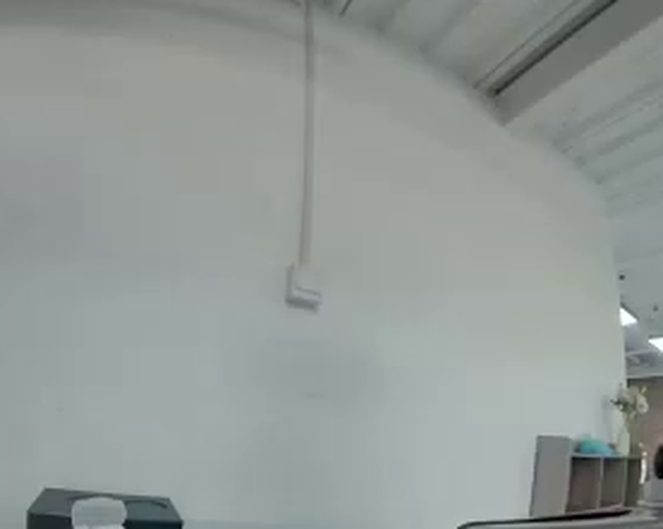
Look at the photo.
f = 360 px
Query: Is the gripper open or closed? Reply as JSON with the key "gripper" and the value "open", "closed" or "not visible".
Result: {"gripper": "not visible"}
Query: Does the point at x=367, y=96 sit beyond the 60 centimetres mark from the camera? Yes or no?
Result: yes
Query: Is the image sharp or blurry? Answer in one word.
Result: Blurry
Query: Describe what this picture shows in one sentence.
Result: A large pale wall fills most of the view, with a conduit running down to a small white box, a dark box with something white at the lower left, and a shelf unit with flowers near it at the lower right.
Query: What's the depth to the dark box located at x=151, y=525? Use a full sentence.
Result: In camera coordinates, the dark box located at x=151, y=525 has a depth of 38.8 centimetres.
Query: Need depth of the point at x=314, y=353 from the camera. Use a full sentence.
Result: The picture puts the point at x=314, y=353 at a depth of 87.1 centimetres.
